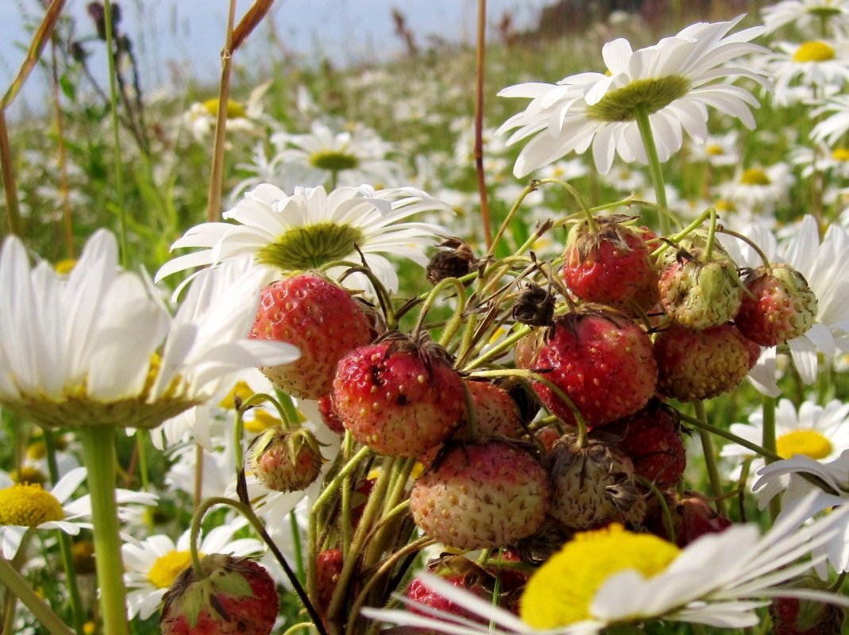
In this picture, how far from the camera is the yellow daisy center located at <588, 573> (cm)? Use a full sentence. From the viewpoint of this photo, the yellow daisy center located at <588, 573> is 12.9 cm away.
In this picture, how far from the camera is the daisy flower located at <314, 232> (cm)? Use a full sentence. From the viewpoint of this photo, the daisy flower located at <314, 232> is 19.6 cm away.
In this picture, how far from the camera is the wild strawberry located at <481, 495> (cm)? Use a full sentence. From the viewpoint of this photo, the wild strawberry located at <481, 495> is 14.6 cm away.
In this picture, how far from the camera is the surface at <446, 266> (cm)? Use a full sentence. From the viewpoint of this photo, the surface at <446, 266> is 18.3 cm away.
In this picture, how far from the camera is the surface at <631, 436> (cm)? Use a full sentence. From the viewpoint of this photo, the surface at <631, 436> is 16.3 cm away.
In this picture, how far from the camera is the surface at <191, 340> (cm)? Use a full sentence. From the viewpoint of this photo, the surface at <191, 340> is 14.3 cm away.
